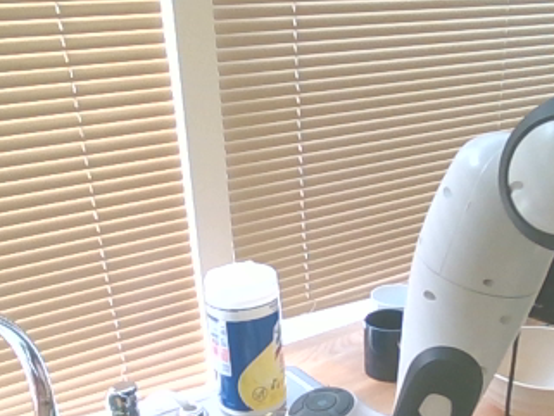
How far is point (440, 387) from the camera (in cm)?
53.2
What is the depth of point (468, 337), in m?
0.532
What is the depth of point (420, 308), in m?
0.541
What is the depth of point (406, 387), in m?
0.538
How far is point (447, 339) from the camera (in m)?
0.534
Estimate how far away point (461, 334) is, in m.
0.531
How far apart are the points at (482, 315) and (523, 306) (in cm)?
4.0
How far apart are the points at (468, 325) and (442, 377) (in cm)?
4.5
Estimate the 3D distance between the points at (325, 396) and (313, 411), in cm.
3.0
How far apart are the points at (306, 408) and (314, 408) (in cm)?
0.9
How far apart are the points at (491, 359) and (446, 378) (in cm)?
4.5
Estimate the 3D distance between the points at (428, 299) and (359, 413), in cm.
20.1
